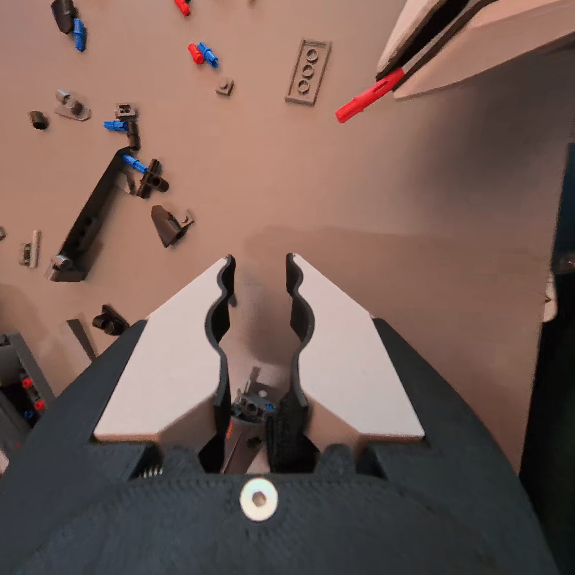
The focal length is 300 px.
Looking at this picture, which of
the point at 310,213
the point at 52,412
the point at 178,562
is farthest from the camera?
the point at 310,213

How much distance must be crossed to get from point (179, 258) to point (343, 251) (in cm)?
9.2

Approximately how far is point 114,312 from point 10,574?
15.4cm

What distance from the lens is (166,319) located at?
91mm

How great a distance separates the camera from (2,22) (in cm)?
18.4

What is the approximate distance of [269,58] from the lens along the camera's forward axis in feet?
0.540

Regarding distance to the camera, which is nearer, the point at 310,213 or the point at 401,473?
the point at 401,473

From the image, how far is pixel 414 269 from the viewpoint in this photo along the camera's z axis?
15.7 cm

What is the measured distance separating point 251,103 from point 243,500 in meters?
0.180

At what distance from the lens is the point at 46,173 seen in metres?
0.182

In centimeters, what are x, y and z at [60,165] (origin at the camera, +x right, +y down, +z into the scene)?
(-14.5, -7.8, 18.0)

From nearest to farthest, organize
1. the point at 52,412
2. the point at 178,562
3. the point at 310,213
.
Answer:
the point at 178,562 < the point at 52,412 < the point at 310,213

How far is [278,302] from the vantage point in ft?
0.541

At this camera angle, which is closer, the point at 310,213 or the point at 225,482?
the point at 225,482

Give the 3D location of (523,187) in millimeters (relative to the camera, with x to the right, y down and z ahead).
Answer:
(108, -46, 151)

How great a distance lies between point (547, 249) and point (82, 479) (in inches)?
7.54

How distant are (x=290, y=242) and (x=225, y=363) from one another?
99 mm

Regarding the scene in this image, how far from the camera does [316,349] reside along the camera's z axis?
0.084m

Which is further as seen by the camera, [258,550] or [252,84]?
[252,84]

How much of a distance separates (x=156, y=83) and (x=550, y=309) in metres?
0.246

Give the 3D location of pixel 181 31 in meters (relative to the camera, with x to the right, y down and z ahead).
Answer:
(-0.062, -0.147, 0.170)

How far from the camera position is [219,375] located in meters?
0.074

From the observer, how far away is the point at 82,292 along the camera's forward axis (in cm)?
17.9
